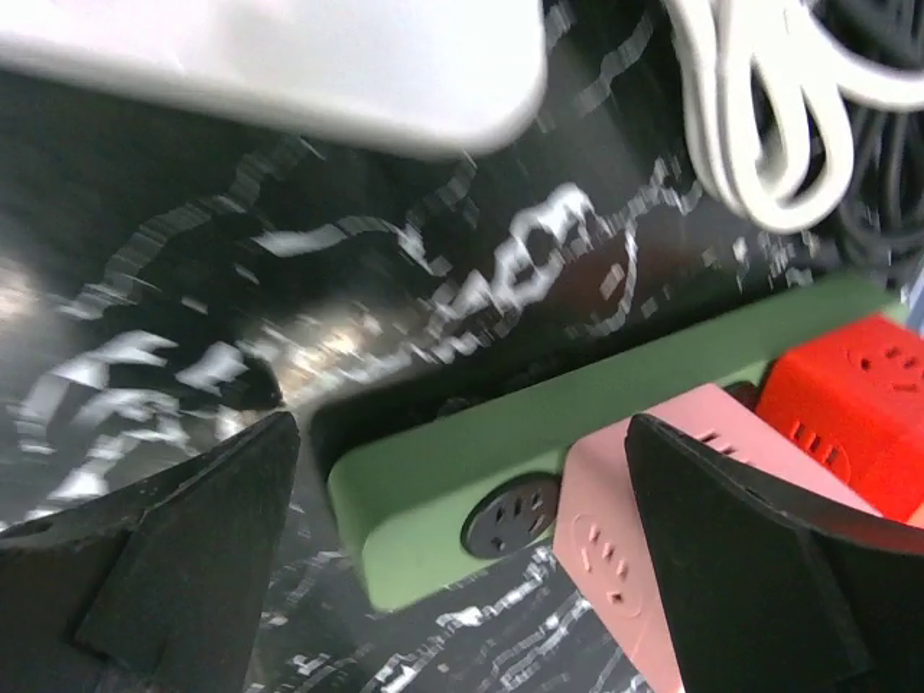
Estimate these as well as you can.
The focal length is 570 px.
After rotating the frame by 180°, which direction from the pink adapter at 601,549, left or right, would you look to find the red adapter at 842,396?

Left.

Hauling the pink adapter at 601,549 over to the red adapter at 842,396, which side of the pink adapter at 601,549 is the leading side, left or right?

Right.

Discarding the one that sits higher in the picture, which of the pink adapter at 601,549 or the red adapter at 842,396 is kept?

The pink adapter.

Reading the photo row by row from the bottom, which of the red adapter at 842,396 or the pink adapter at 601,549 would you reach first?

The pink adapter.

